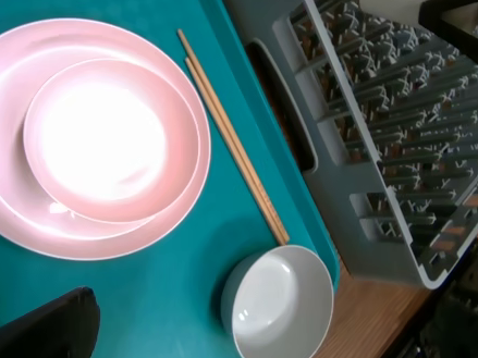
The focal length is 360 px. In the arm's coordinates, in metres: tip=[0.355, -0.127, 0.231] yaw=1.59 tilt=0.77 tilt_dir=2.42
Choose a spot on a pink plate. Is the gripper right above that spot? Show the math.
Pink plate: at (2, 75)
Where the gripper would land: (113, 241)
Gap right in the picture ≈ -0.079 m
Gap up in the picture ≈ 0.119 m
Picture right, in the arm's axes = (cos(yaw), sin(yaw)) = (cos(1.59), sin(1.59)) = (-0.019, 1.000)
Picture up, in the arm's axes = (-sin(yaw), cos(yaw)) = (-1.000, -0.019)
Move = gap right × picture right + gap up × picture up = -0.079 × (-0.019, 1.000) + 0.119 × (-1.000, -0.019) = (-0.117, -0.081) m
Target = tip + move = (0.355, -0.127) + (-0.117, -0.081) = (0.238, -0.208) m
Distance to move = √((-0.117)² + (-0.081)²) = 0.142 m
Lined up (within 0.02 m)? 0.142 ≥ 0.02, so no
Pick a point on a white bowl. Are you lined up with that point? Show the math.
White bowl: at (279, 287)
Where the gripper would land: (113, 241)
Gap right in the picture ≈ 0.172 m
Gap up in the picture ≈ -0.057 m
Picture right, in the arm's axes = (cos(yaw), sin(yaw)) = (cos(1.59), sin(1.59)) = (-0.019, 1.000)
Picture up, in the arm's axes = (-sin(yaw), cos(yaw)) = (-1.000, -0.019)
Move = gap right × picture right + gap up × picture up = 0.172 × (-0.019, 1.000) + (-0.057) × (-1.000, -0.019) = (0.054, 0.173) m
Target = tip + move = (0.355, -0.127) + (0.054, 0.173) = (0.409, 0.046) m
Distance to move = √(0.054² + 0.173²) = 0.181 m
Lined up (within 0.02 m)? 0.181 ≥ 0.02, so no
